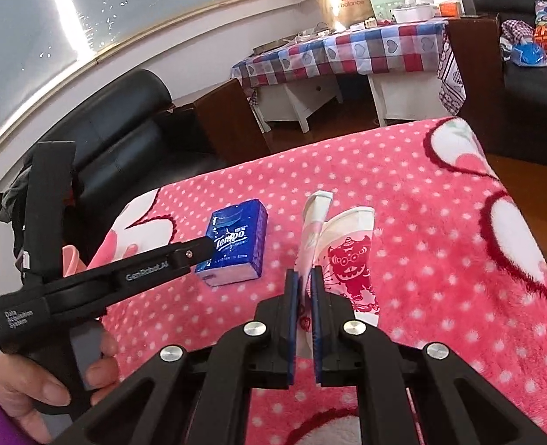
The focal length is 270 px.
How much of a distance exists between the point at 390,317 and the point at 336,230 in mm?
65

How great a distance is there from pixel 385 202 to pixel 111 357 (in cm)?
23.8

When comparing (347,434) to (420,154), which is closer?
(347,434)

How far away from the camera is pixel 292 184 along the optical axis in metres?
0.287

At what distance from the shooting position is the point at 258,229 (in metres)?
0.233

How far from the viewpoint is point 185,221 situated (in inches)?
12.94

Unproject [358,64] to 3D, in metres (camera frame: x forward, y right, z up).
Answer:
(0.978, 0.355, 0.679)

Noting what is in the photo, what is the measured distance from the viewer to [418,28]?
692mm

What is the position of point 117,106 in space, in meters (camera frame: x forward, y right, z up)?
(1.014, -0.737, 0.514)

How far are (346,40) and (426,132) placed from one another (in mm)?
983

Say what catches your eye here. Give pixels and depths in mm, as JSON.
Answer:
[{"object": "pink paper wrapper", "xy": [347, 250], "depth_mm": 139}]

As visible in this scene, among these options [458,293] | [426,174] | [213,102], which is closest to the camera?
[458,293]

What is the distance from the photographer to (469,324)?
0.116 m

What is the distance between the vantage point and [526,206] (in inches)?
22.50

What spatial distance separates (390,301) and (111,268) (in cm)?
16.2

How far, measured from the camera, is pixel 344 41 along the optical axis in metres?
0.940

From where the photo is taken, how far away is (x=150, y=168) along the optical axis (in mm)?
1087

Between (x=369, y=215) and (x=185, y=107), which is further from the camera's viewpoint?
(x=185, y=107)
